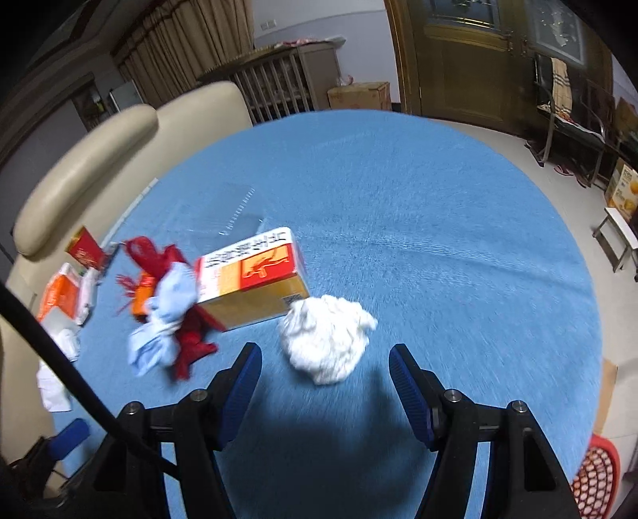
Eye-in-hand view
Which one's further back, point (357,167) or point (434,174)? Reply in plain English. Point (357,167), I'd say.
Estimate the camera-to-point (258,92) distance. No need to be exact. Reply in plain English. Depth: 155 cm.
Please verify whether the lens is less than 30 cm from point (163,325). Yes.
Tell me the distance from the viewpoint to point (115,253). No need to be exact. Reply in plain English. I'd say 33 cm.
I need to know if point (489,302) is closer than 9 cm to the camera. No.
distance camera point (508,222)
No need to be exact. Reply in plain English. Approximately 19 cm.
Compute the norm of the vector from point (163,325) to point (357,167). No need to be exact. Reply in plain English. Looks like 28 cm.
